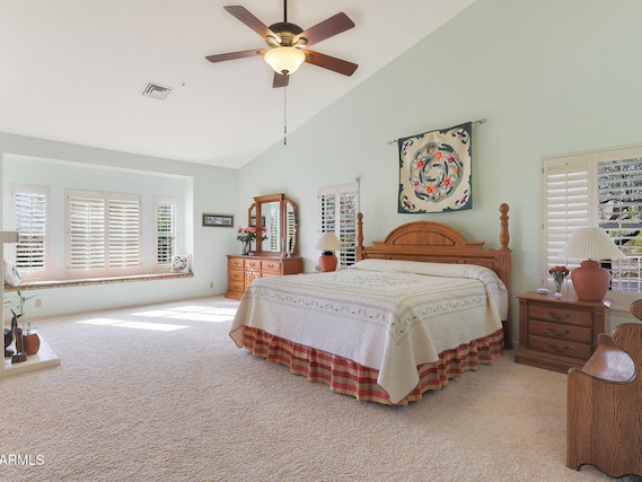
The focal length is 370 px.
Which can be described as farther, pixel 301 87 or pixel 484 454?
pixel 301 87

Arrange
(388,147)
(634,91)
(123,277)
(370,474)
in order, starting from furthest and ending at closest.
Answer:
(123,277), (388,147), (634,91), (370,474)

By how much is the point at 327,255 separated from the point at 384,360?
3115mm

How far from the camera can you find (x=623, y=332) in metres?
1.71

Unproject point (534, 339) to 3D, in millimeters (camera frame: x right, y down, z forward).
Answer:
(1955, 900, 3346)

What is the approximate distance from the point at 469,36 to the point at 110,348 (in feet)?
17.2

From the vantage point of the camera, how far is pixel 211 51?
407cm

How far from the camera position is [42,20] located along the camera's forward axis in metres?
3.33

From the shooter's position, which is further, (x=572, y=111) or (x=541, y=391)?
(x=572, y=111)

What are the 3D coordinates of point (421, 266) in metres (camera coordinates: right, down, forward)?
(1.12, 0.29, 4.07)

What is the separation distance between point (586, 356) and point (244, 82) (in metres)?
4.71

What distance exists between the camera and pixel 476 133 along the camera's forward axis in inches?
165

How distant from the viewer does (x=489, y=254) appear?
3.89 m

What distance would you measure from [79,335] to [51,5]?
343 centimetres

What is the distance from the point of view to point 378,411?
2468 mm

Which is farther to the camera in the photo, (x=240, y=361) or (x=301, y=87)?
(x=301, y=87)

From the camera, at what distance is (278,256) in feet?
21.4

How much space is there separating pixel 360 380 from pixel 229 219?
5.53m

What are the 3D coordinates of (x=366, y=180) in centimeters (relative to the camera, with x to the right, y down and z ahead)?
(65, -88, 528)

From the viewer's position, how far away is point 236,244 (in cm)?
760

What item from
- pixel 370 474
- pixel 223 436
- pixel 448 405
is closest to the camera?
pixel 370 474

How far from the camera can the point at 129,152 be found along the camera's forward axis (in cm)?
614

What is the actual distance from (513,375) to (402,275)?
52.6 inches
